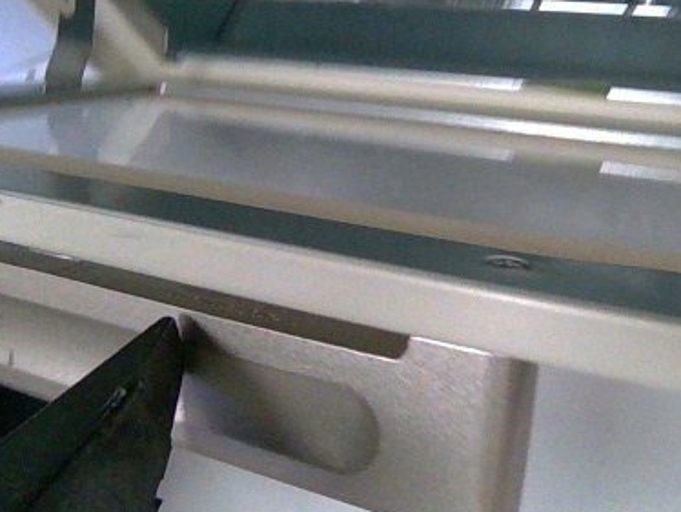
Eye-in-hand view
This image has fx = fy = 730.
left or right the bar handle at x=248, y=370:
left
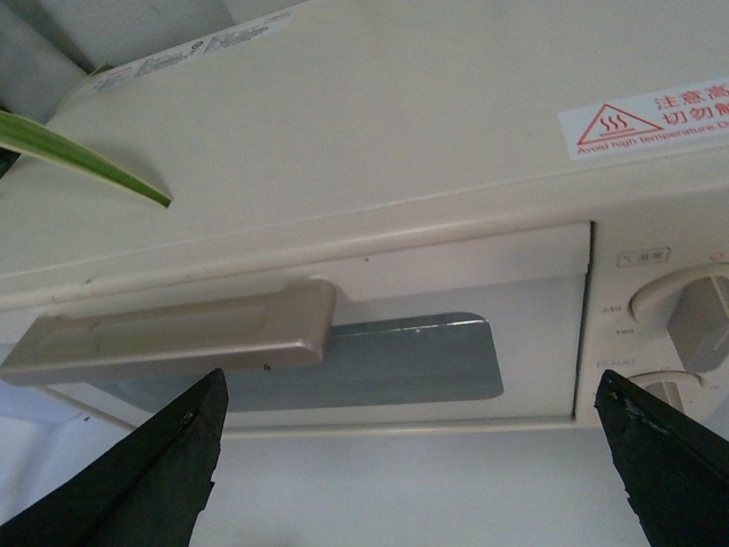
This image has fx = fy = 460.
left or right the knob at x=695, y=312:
right
